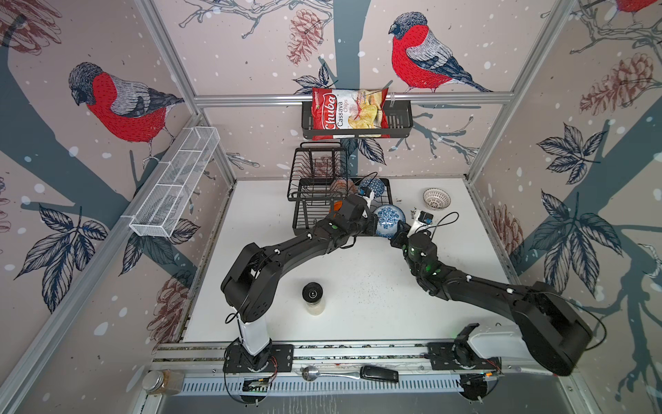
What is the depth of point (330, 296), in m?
0.867
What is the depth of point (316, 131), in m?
0.926
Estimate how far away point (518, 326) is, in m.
0.453
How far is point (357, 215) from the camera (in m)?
0.690
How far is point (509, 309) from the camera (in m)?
0.475
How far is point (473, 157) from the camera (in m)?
1.218
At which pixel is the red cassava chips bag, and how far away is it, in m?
(363, 120), 0.906 m
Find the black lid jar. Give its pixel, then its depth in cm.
(312, 292), 76.1 cm
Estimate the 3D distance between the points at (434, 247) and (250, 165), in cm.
95.4
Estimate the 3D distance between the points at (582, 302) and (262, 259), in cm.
88.3
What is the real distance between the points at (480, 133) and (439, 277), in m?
0.779
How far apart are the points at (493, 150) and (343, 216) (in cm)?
85.8
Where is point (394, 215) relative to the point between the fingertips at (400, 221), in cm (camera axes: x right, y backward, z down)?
-1.7, -1.4, -1.9
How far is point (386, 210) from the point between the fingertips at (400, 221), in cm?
5.8
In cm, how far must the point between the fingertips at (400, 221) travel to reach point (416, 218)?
10.9
